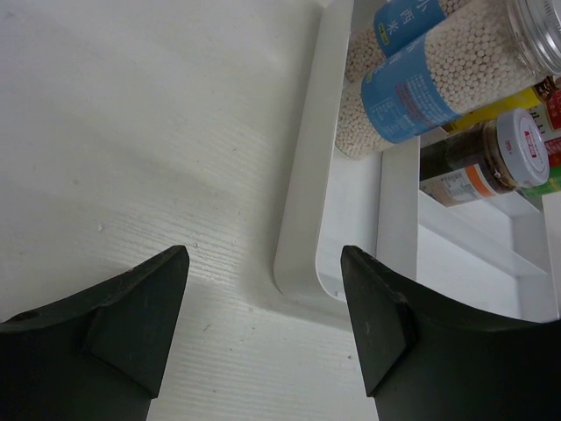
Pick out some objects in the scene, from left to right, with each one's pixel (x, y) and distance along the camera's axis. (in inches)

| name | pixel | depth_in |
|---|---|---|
| clear jar of beads | [397, 23] | 10.1 |
| clear jar of beads | [486, 52] | 7.1 |
| white plastic storage bin | [492, 255] | 14.2 |
| yellow bottle | [528, 98] | 10.9 |

